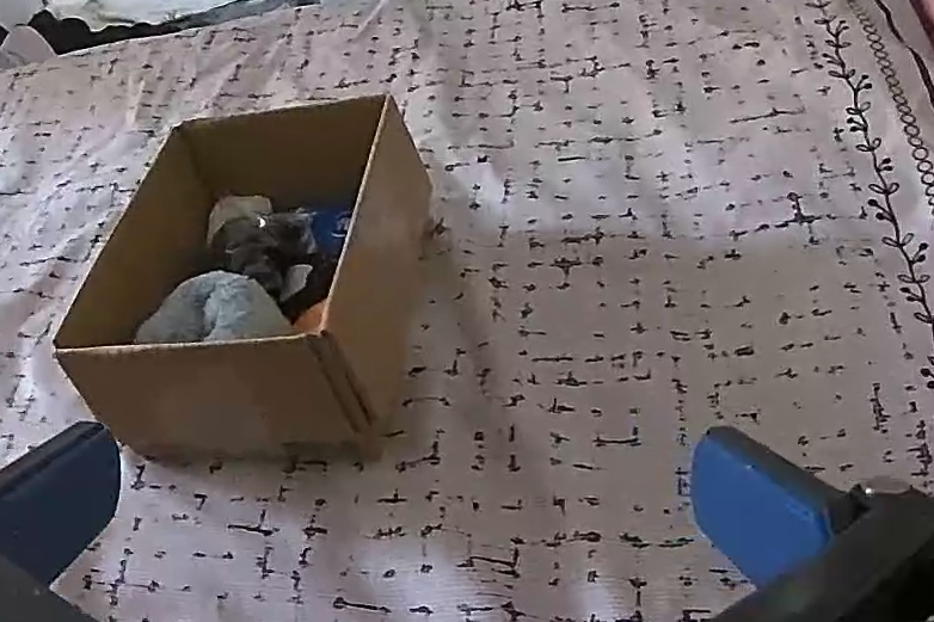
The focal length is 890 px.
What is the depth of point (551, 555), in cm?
39.1
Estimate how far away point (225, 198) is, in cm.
58.3
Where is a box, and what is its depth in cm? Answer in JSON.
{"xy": [281, 396], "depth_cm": 41.0}
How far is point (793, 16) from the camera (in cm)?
64.6
